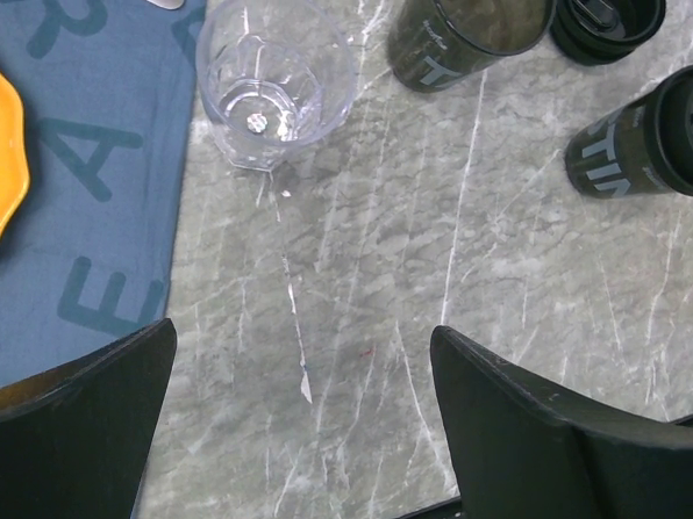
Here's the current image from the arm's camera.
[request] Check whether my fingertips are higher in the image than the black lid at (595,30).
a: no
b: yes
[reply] a
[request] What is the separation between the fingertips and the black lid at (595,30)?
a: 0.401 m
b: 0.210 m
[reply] a
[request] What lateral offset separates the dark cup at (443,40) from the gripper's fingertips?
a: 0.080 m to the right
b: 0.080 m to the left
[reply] a
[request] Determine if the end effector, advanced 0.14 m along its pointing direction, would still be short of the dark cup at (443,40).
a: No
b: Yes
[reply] b
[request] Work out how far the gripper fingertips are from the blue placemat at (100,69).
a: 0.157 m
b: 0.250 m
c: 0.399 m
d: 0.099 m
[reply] b
